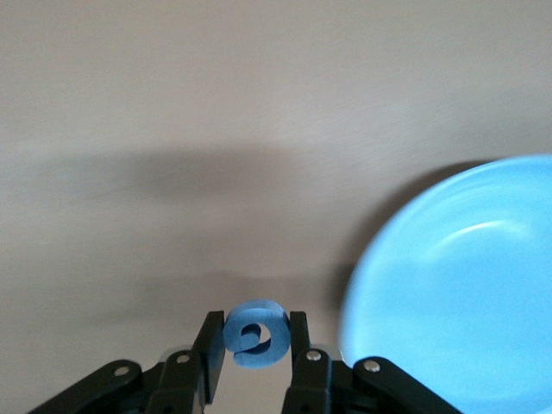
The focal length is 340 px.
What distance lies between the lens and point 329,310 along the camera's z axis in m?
0.21

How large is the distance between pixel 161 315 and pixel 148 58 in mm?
160

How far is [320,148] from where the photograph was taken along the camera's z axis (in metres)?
0.20

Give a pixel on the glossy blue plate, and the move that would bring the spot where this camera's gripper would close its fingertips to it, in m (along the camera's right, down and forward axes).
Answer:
(466, 302), offset (0.128, -0.001, 0.043)

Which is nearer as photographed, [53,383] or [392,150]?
[392,150]

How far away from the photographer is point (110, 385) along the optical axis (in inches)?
3.95

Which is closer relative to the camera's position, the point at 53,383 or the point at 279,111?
the point at 279,111

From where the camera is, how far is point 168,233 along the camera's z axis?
0.21 m

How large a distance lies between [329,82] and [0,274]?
24.3 centimetres

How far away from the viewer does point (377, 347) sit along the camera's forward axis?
0.20m

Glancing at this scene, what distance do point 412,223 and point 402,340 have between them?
78mm

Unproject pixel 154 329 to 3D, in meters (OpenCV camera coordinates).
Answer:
(-0.081, 0.080, 0.219)

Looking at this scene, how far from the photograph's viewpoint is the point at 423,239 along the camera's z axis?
7.73 inches

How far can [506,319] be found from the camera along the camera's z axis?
0.21 meters

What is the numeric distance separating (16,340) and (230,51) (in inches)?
9.26

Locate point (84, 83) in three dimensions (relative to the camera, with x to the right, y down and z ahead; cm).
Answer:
(-11.6, -7.5, 19.8)

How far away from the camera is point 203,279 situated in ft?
0.70
